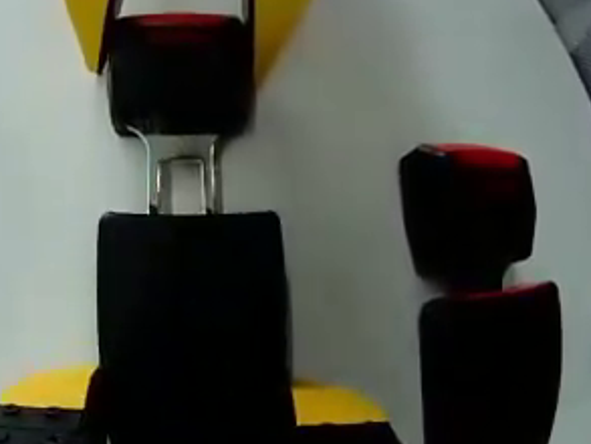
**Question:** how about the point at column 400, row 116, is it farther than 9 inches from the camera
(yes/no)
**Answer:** No

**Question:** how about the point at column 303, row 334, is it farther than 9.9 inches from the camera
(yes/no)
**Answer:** No

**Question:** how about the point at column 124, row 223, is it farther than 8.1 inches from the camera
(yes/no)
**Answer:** No

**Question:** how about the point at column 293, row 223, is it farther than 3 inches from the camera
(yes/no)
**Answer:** Yes

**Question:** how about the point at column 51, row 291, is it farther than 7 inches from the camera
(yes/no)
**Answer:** No

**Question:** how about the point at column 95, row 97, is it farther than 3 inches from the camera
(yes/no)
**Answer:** Yes

